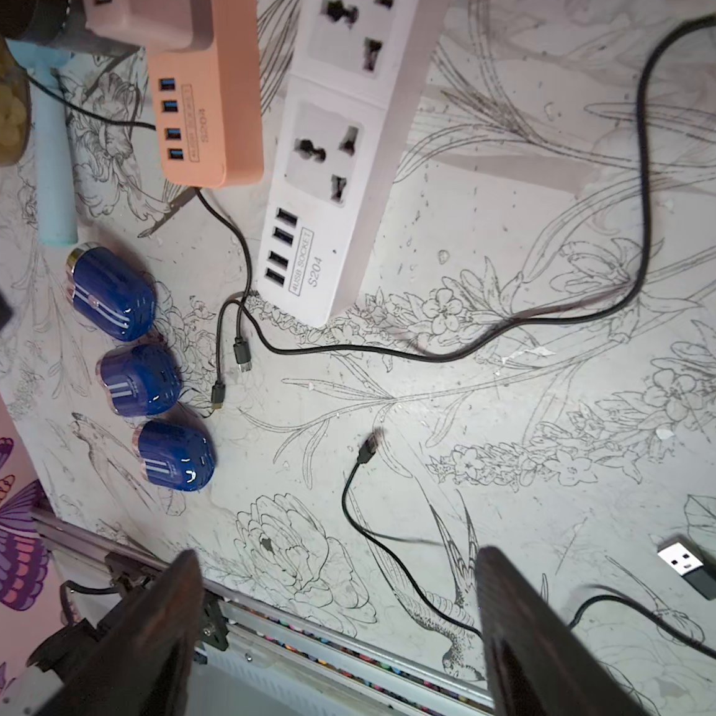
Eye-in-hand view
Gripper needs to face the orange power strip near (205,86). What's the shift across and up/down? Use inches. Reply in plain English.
2.6 inches left and 3.9 inches up in the end effector's frame.
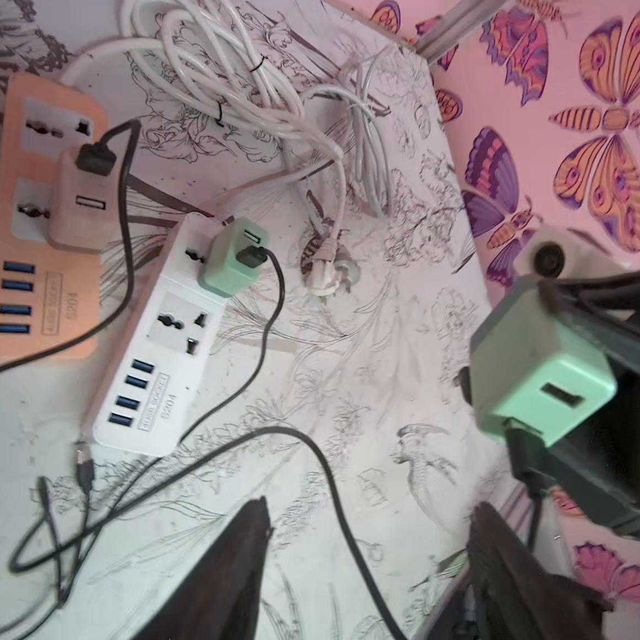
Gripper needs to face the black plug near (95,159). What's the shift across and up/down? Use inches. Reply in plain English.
5.3 inches left and 2.7 inches up in the end effector's frame.
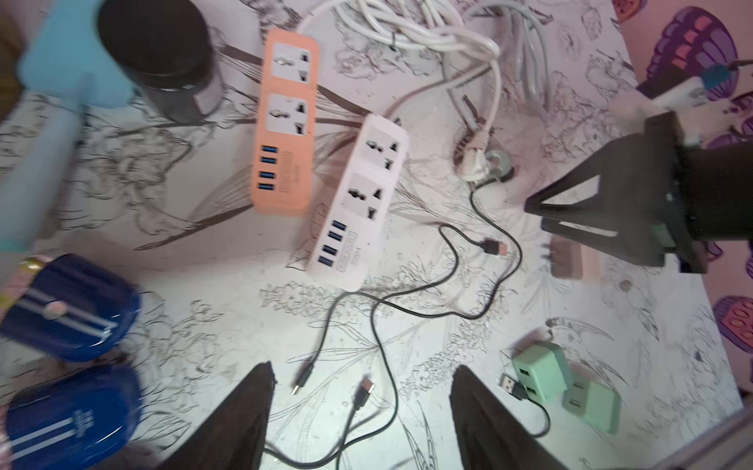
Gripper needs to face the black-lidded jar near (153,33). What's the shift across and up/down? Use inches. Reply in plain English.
5.8 inches left and 4.7 inches up in the end effector's frame.
